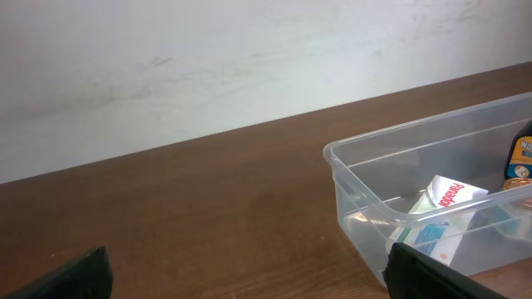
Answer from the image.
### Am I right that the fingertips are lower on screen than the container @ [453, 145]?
yes

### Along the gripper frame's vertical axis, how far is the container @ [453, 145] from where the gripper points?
down 6.1 centimetres

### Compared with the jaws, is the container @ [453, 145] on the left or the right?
right

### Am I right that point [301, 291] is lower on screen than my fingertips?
yes

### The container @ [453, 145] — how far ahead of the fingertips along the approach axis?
~23.8 centimetres

